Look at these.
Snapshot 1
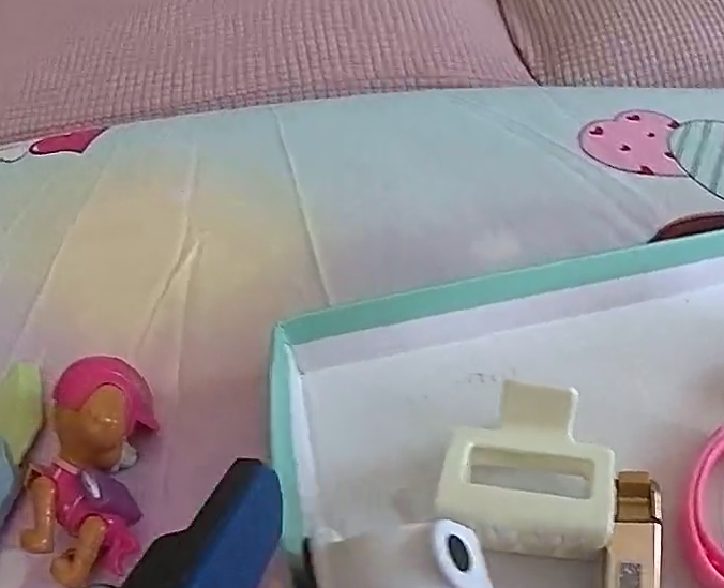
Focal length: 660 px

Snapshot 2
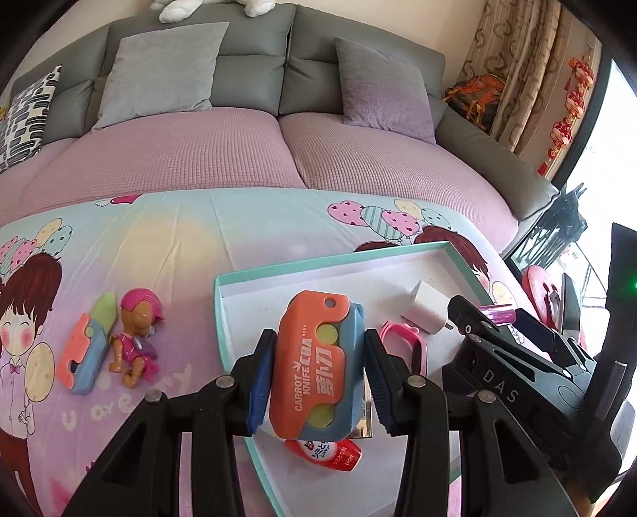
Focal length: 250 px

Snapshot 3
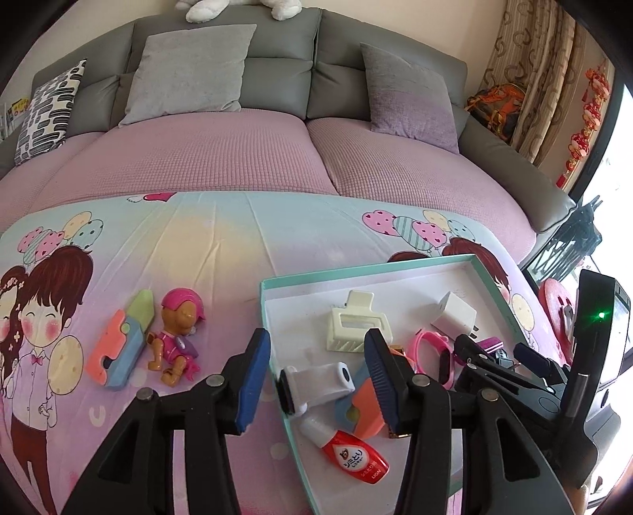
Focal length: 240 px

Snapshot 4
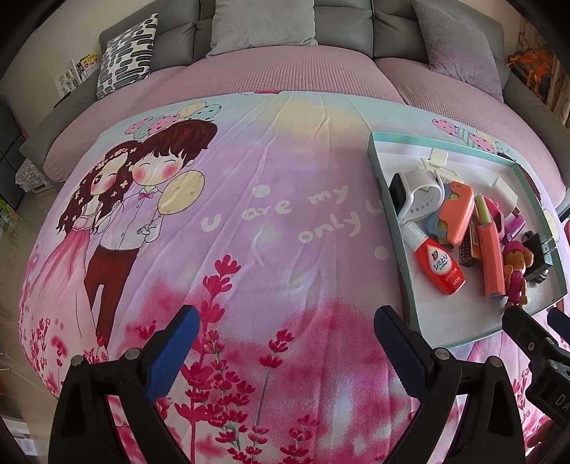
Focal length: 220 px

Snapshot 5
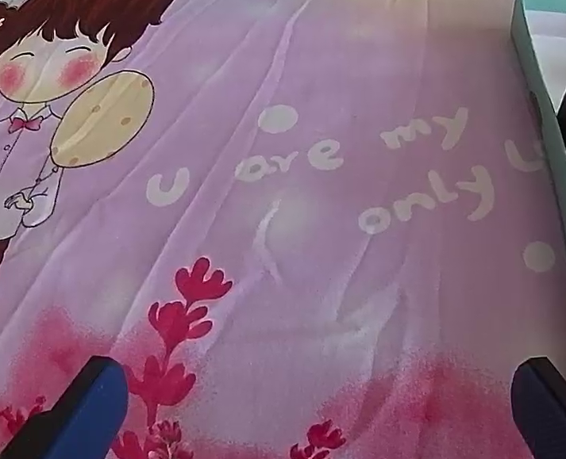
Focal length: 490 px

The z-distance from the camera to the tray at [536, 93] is 7.8 in.
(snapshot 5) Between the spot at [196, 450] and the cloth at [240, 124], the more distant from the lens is the cloth at [240, 124].
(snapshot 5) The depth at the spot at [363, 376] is 6.6 in.
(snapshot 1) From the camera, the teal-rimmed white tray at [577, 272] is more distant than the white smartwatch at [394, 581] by 3.6 in.
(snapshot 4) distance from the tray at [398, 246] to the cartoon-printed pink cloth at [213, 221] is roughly 6.8 in
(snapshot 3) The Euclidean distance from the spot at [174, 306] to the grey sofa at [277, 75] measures 33.5 in.
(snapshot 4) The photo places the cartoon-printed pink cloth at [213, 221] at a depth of 8.4 in.
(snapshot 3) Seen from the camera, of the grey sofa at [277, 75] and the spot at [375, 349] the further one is the grey sofa at [277, 75].
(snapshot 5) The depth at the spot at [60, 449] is 3.1 in.
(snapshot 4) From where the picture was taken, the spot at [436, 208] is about 6.7 in away.
